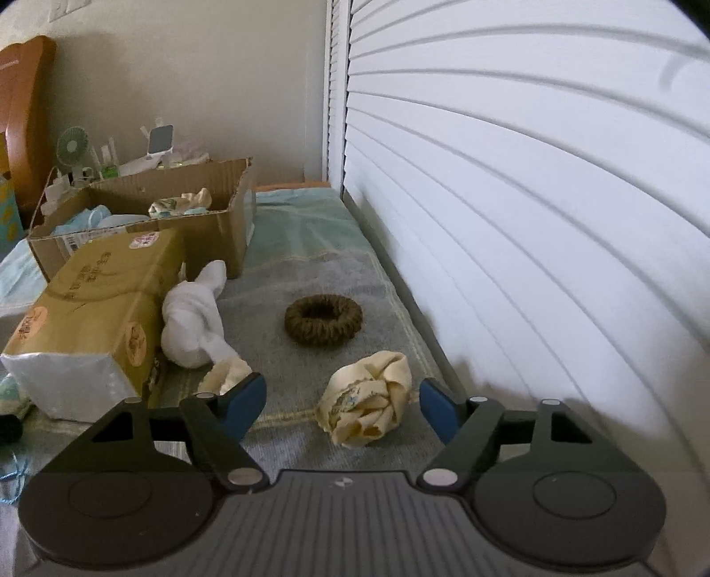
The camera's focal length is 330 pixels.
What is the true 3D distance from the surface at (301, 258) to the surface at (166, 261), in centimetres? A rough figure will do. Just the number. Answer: 12
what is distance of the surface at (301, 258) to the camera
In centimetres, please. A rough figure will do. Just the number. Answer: 28
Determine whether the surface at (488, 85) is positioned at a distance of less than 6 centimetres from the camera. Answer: no
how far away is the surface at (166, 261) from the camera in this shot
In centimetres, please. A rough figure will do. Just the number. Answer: 20
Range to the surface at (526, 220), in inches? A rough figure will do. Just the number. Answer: 5
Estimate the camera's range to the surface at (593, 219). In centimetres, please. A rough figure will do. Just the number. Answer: 9
